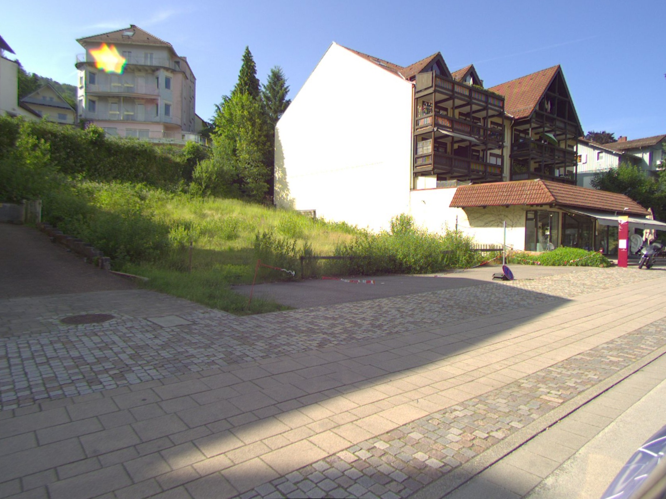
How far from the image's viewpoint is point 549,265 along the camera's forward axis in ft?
70.9

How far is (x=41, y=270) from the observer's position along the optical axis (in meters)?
11.4

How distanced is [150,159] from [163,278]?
103 ft

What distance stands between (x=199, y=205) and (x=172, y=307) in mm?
23249

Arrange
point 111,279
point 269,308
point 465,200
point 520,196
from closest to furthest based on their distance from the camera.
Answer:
1. point 269,308
2. point 111,279
3. point 520,196
4. point 465,200

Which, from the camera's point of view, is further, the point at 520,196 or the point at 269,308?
the point at 520,196

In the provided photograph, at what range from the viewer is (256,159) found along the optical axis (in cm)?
4239

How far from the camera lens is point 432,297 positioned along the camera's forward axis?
10040 mm

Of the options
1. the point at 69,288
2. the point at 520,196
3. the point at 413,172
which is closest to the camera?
the point at 69,288

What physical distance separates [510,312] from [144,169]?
36265mm

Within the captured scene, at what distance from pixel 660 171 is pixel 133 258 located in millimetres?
60260

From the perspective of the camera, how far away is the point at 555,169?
39.9 meters

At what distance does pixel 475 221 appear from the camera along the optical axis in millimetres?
27761

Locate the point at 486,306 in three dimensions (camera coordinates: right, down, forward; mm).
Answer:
(3415, 1215, 9331)

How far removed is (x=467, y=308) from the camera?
8816mm

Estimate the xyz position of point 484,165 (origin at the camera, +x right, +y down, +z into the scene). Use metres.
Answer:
(12.22, -6.53, 33.69)

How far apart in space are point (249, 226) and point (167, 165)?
1895 cm

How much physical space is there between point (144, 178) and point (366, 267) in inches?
1129

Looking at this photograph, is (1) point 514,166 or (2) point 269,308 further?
(1) point 514,166

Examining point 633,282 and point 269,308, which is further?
point 633,282

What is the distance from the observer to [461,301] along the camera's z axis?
972 centimetres

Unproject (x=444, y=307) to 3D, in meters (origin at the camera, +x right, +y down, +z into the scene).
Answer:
(2.36, 1.19, 8.85)

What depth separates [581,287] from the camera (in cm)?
1287
